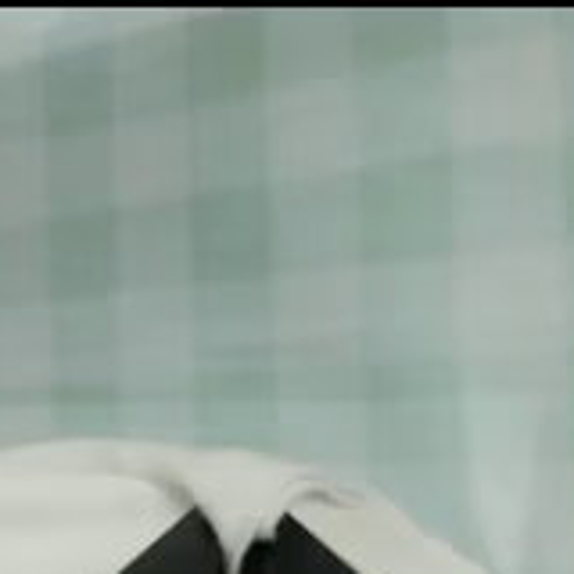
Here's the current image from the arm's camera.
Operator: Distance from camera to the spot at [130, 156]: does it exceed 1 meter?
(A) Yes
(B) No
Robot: (B)
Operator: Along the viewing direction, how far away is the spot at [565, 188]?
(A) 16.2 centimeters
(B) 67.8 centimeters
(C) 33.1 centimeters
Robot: (C)
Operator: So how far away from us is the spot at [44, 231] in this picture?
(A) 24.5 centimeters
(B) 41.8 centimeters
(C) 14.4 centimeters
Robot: (B)
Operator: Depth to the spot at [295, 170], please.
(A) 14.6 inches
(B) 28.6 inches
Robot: (A)
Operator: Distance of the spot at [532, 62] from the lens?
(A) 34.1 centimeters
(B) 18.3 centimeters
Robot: (A)
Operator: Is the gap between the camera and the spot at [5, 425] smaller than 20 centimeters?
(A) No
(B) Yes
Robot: (A)
